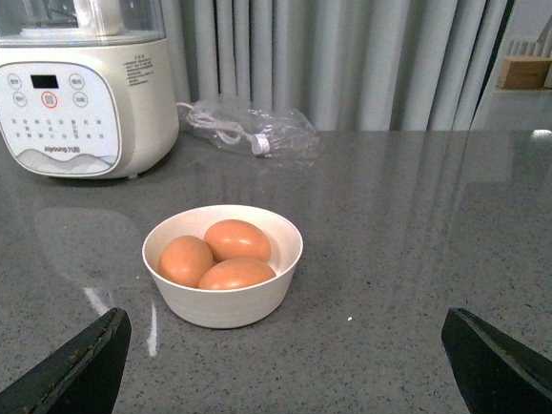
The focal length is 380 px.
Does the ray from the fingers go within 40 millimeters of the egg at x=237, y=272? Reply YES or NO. NO.
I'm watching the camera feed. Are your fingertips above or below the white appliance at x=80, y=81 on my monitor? Below.
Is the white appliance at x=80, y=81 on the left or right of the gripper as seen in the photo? Left.
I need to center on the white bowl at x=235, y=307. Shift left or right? Left.
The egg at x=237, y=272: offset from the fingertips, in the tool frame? Left: 15 millimeters, then down: 81 millimeters, then forward: 133 millimeters.
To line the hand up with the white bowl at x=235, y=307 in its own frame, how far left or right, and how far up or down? Left: 17 millimeters, then down: 96 millimeters.
